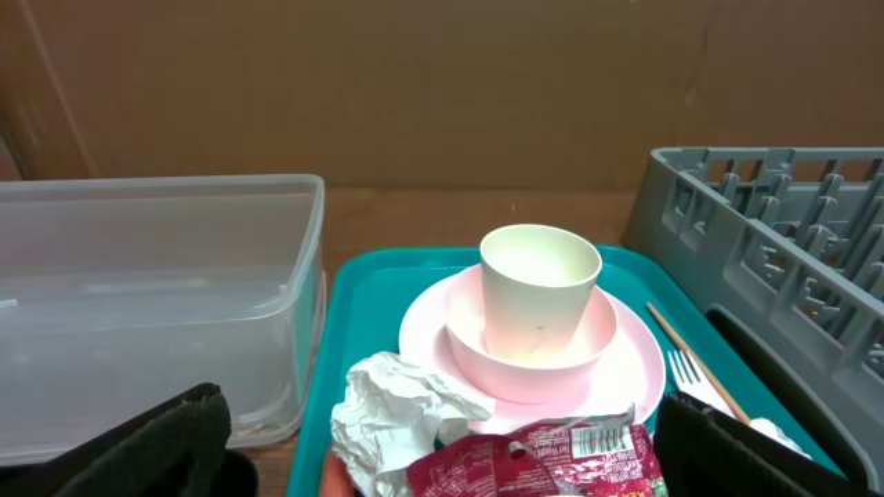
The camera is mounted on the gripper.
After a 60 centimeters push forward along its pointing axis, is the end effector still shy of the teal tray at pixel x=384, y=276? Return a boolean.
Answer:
false
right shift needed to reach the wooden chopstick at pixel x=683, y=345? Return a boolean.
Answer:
true
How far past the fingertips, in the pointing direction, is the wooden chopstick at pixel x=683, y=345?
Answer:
about 20.9 centimeters
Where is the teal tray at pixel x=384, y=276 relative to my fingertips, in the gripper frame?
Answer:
left 5.6 centimeters / down 13.9 centimeters / forward 30.2 centimeters
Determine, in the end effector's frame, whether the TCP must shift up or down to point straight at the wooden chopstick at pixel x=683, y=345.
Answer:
down
